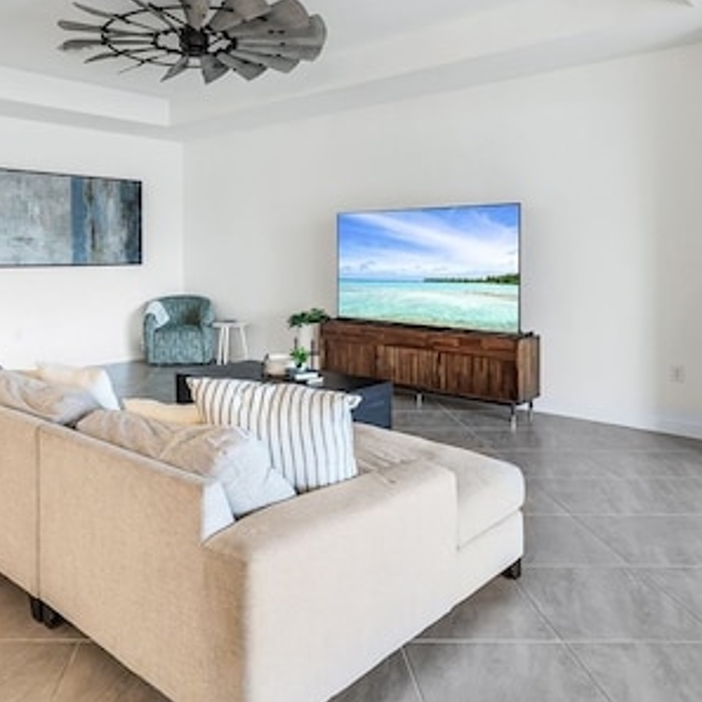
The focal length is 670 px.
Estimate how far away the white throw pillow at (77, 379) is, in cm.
266.8
